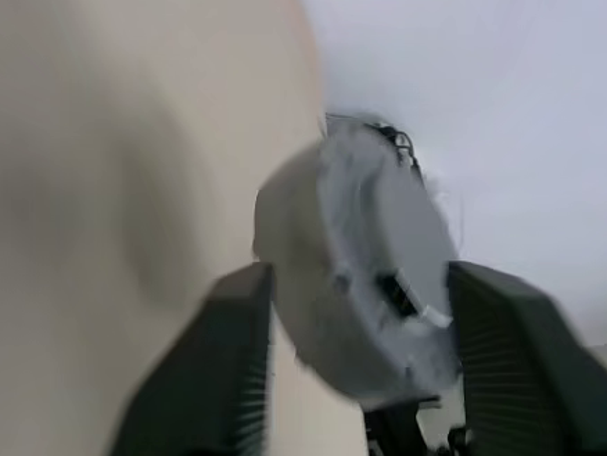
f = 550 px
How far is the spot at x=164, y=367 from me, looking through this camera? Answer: 72 mm
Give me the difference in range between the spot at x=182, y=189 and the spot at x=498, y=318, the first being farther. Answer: 176 mm
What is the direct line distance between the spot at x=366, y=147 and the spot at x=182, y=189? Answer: 133 mm
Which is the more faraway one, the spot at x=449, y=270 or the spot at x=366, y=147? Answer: the spot at x=366, y=147
